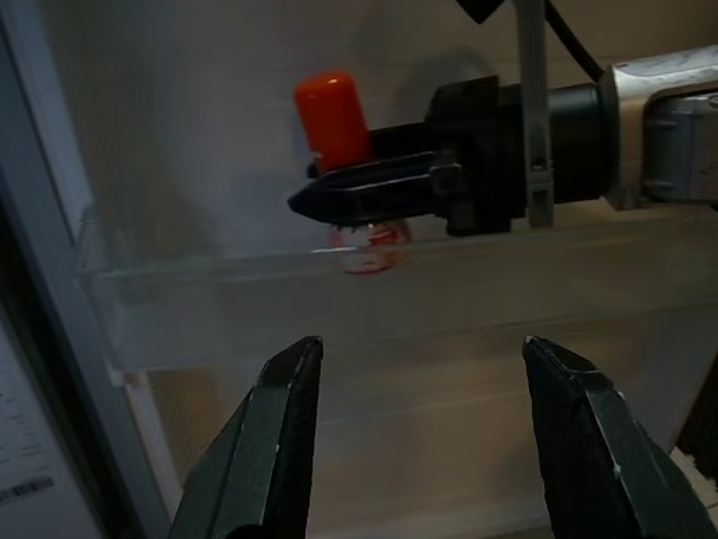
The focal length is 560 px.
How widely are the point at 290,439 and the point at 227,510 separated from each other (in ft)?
0.046

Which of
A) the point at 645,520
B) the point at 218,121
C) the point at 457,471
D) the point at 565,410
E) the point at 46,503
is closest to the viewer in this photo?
the point at 645,520

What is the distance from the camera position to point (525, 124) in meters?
0.210

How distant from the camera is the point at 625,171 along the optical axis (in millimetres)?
217

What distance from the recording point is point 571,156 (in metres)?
0.221

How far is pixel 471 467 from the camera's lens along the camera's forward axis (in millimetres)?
498

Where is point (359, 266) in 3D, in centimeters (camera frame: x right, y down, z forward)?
(0.0, -0.1, 26.7)

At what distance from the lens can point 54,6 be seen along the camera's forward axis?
241mm

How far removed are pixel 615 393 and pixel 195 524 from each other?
61 mm

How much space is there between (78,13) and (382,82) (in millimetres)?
147

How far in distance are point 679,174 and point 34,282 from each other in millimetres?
329

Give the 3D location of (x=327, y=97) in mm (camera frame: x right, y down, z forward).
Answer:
(-13, -71, 235)

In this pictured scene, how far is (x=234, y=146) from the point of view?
11.96 inches

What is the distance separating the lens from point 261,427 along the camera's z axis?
0.077 meters

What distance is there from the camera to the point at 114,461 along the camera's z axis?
39.4 centimetres

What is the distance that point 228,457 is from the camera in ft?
0.241

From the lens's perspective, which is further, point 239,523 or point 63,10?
point 63,10

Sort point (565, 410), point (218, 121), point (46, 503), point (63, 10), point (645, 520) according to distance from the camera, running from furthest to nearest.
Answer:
point (46, 503) → point (218, 121) → point (63, 10) → point (565, 410) → point (645, 520)

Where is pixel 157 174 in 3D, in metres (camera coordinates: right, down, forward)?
(-0.109, -0.051, 0.307)

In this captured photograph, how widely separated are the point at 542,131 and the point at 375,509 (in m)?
0.408

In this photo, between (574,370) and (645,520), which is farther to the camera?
(574,370)

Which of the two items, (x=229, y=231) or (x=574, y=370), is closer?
(x=574, y=370)

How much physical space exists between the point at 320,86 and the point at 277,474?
19.2 centimetres
